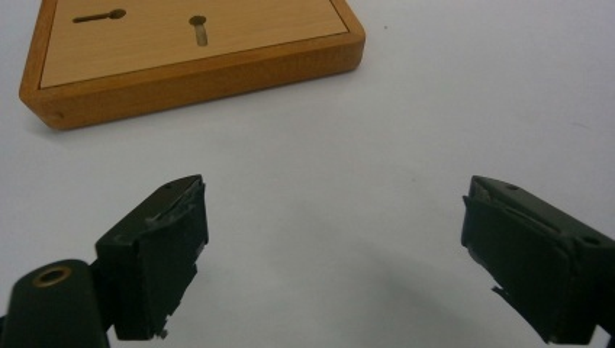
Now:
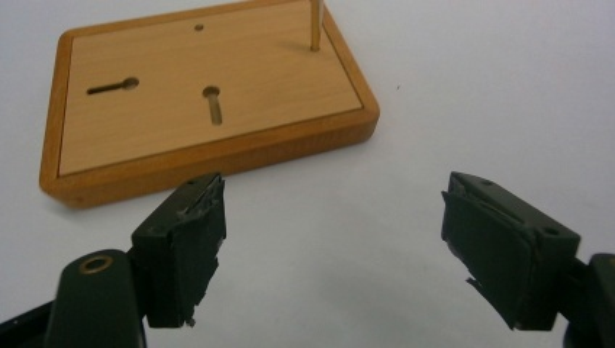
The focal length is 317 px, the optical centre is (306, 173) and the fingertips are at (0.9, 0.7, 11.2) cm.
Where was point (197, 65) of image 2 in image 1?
out of view
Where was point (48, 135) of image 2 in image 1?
[31, 55]
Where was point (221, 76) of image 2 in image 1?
[208, 7]
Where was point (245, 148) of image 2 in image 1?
[230, 65]
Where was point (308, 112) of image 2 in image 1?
[293, 35]
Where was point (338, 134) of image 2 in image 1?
[324, 56]
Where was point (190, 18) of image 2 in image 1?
out of view
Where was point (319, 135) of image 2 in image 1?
[304, 56]
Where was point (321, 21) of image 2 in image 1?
out of view
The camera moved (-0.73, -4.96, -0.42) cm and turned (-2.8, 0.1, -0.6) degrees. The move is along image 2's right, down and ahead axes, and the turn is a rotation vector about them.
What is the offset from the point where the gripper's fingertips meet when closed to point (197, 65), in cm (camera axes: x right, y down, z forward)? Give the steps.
In image 1: out of view, so can't triangulate
Estimated depth ≈ 18.5 cm
Right of the camera = (x − centre x) × depth ÷ focal length = (197 − 306) × 18.5 ÷ 317 = -6.4 cm
Down from the camera = (y − centre y) × depth ÷ focal length = (65 − 173) × 18.5 ÷ 317 = -6.3 cm
From the fingertips = (right, down, depth) − fingertips = (-6.4, -6.3, 18.5) − (0.9, 0.7, 11.2) = (-7.3, -7.0, 7.3) cm
If I closed now, would that point be between the fingertips? no
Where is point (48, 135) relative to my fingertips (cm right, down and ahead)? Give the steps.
In image 1: (31, 55)
Lens distortion: small
Without the rotation = (31, 55) rotated by (2.8, -0.1, 0.6) degrees = (26, 34)
Disparity in y = 34 − 135 = -101 px
Pixels from centre = 34 − 173 = -139 px
Depth = (focal length × move down − pixels from centre × move ahead) ÷ disparity = (317 × (-4.96) − (-139) × (-0.42)) ÷ (-101) = (-1572.32 − 58.38) ÷ (-101) = -1630.7 ÷ (-101) = 16.1 cm
Right of the camera ≈ -13.3 cm
Down from the camera ≈ -2.0 cm
From the fingertips = (right, down, depth) − fingertips = (-13.3, -2.0, 16.1) − (0.9, 0.7, 11.2) = (-14.2, -2.7, 4.9) cm
If I closed now, would that point be between the fingertips? no
